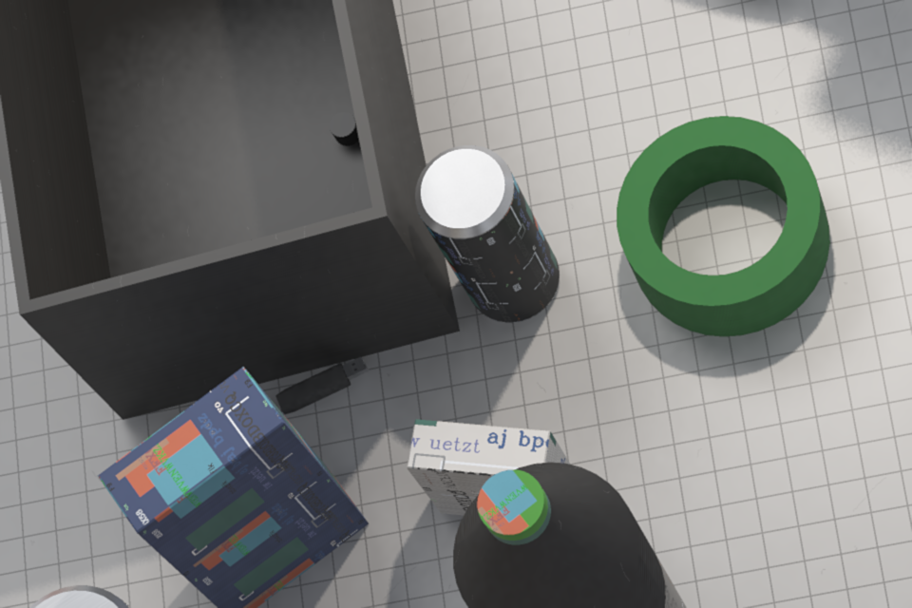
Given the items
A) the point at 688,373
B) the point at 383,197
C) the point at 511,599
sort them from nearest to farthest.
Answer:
1. the point at 511,599
2. the point at 383,197
3. the point at 688,373

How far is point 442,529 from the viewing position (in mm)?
1727

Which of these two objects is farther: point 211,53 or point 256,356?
point 211,53

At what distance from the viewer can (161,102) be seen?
73.18 inches

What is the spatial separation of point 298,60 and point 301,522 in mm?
308

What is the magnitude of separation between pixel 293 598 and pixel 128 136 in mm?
306

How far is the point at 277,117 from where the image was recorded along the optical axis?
1838 millimetres

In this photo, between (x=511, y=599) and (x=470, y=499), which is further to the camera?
(x=470, y=499)

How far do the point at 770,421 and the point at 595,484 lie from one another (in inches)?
10.72

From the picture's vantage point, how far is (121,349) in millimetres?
1703

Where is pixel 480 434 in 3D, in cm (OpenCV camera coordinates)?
(1.3, 6.8, 165.4)

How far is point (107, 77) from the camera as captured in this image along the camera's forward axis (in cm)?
187.3

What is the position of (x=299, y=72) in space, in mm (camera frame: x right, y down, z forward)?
(-91, -135, 1845)

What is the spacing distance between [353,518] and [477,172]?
0.686 ft

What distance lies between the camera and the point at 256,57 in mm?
1855

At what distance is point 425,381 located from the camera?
1.761m

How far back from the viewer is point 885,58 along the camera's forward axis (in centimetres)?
176.9

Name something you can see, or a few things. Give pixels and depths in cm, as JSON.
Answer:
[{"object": "bottle", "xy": [556, 545], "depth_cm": 141.2}, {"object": "can", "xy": [487, 233], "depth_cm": 164.4}]
